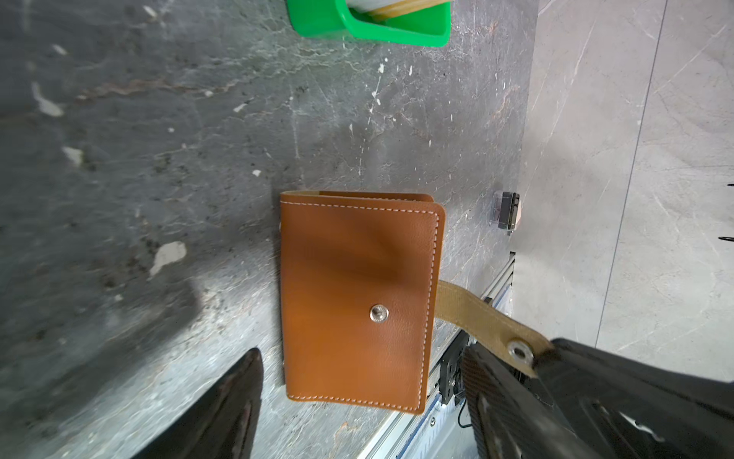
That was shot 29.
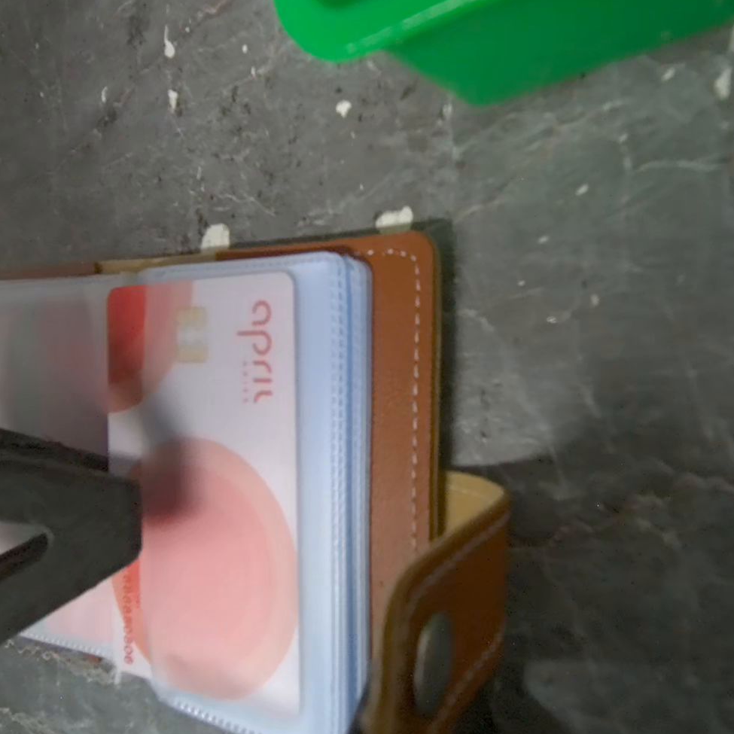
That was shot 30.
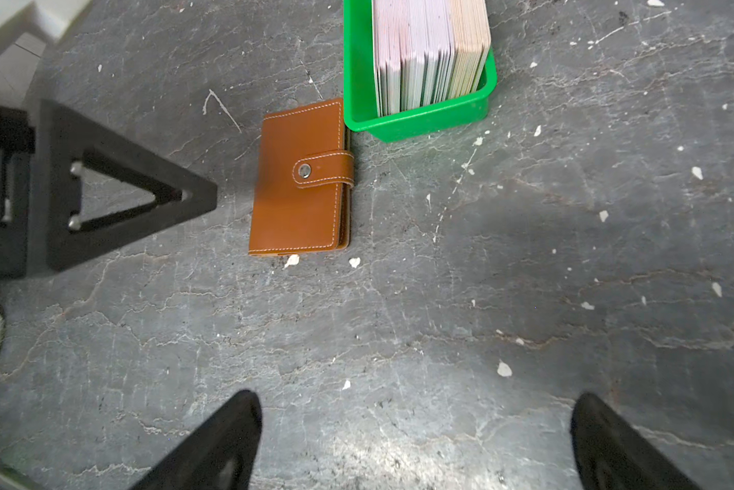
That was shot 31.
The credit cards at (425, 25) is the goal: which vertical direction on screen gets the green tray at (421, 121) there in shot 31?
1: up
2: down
1
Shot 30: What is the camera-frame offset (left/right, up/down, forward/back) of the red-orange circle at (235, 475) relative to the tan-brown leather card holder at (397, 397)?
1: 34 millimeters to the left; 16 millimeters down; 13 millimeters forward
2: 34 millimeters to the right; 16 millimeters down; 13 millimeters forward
1
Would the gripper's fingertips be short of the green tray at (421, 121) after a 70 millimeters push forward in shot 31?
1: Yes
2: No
1
